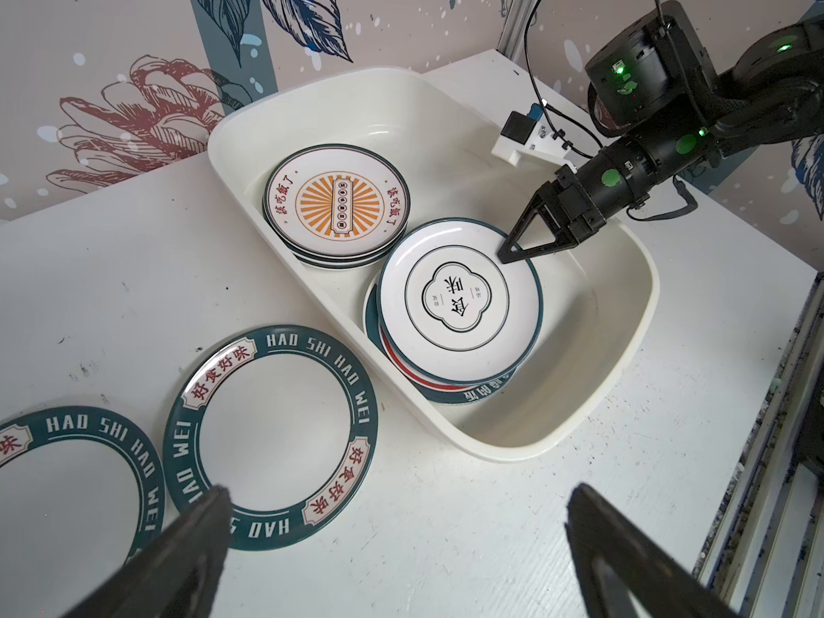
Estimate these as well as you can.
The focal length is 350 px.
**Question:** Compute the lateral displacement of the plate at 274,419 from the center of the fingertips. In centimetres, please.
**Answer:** 11.3 to the left

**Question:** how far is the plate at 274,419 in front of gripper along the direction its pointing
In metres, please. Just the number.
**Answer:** 0.185

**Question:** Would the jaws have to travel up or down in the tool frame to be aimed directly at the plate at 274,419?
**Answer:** down

